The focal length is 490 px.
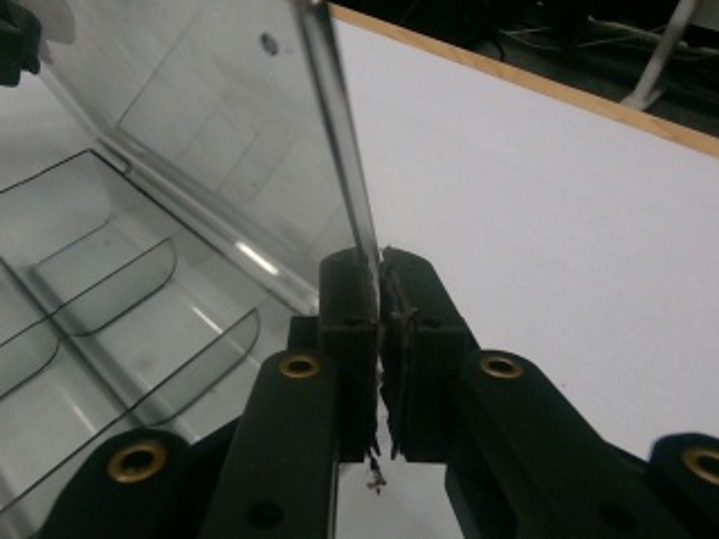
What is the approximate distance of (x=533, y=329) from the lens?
22.5cm

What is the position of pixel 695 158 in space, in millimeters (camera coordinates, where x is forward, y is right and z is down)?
(312, 204, -68)

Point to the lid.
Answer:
[342, 135]

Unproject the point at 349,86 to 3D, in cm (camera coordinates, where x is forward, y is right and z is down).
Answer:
(36.0, -0.8, -13.5)

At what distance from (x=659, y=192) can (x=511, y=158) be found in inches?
3.27

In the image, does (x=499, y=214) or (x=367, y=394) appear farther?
(x=499, y=214)

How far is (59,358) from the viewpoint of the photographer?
0.656 feet

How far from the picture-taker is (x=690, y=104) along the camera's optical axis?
162.9 cm

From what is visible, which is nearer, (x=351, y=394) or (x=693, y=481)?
(x=693, y=481)

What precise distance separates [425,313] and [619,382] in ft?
0.54

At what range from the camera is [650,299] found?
0.24 m

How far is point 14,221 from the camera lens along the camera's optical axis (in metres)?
0.26

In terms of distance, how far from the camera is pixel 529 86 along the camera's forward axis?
39.2 cm

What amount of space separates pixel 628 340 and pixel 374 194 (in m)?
0.14

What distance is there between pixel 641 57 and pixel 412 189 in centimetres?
191.4

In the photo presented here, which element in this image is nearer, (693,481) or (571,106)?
(693,481)

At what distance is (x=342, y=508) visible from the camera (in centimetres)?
17.0

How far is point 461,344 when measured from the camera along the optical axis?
76mm
